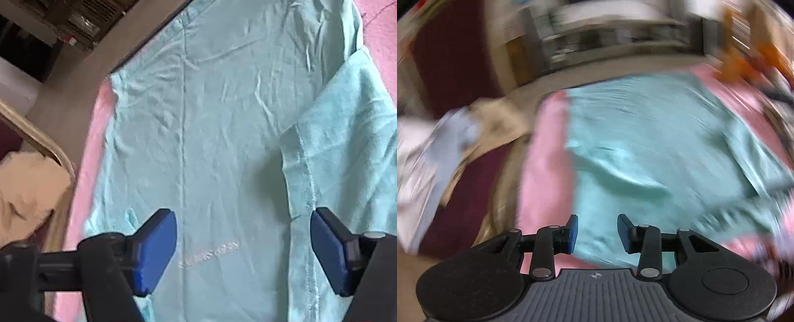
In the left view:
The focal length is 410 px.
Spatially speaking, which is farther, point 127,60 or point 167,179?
point 127,60

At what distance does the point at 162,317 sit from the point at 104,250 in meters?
0.249

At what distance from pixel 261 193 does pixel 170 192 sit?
0.394ft

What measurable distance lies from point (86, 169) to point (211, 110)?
0.282 metres

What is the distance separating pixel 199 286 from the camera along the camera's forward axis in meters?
0.300

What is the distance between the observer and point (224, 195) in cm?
32.5

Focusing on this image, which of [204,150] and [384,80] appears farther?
[204,150]

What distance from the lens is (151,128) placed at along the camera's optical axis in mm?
478

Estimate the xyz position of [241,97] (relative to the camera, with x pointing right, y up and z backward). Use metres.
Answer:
(0.039, 0.057, -0.365)

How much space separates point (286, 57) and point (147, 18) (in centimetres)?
180.6

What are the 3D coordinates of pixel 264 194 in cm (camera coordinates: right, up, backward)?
(4.7, -2.4, -29.0)

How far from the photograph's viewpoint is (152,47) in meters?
0.589

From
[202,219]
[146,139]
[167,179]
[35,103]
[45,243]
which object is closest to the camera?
[202,219]

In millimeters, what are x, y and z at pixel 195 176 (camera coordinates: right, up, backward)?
(-3, -14, -368)

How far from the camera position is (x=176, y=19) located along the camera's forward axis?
0.564 metres

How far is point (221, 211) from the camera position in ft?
1.045

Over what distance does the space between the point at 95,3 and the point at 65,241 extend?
2.108 m

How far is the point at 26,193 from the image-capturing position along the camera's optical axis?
1.860 feet

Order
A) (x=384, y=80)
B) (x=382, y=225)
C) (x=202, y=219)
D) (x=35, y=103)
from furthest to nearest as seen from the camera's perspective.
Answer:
(x=35, y=103) → (x=202, y=219) → (x=384, y=80) → (x=382, y=225)

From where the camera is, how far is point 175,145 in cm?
41.8

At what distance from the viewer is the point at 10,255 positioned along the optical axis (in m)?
0.086

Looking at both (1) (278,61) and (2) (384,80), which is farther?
(1) (278,61)

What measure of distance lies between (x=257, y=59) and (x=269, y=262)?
0.648ft
